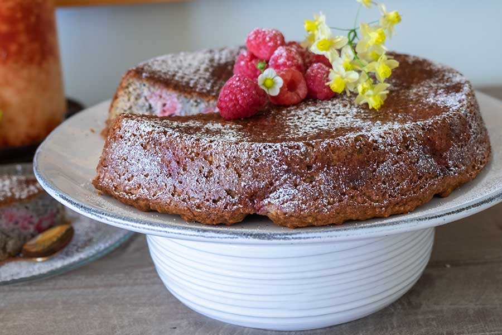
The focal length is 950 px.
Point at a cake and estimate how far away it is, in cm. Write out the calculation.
Pixel: (288, 146)
Opposite edges: (104, 149), (489, 143)
Apparent size = sqrt((489 - 104)^2 + (149 - 143)^2) = 385 px
Physical size: about 21.7 cm
Depth = focal length * physical size / apparent size = 950 * 21.7 / 385 = 53.5 cm
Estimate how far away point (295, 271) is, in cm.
51.8
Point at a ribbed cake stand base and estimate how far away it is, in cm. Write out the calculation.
Pixel: (290, 277)
Opposite edges: (163, 281), (420, 274)
Apparent size = sqrt((420 - 163)^2 + (281 - 274)^2) = 257 px
Physical size: about 14.4 cm
Depth = focal length * physical size / apparent size = 950 * 14.4 / 257 = 53.2 cm
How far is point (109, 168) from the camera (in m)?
0.55
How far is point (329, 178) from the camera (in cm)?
51.4
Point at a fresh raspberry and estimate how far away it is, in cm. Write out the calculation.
Pixel: (240, 97)
Opposite edges: (218, 108), (260, 88)
Apparent size = sqrt((260 - 218)^2 + (108 - 88)^2) = 47 px
Physical size: about 2.8 cm
Depth = focal length * physical size / apparent size = 950 * 2.8 / 47 = 56.6 cm
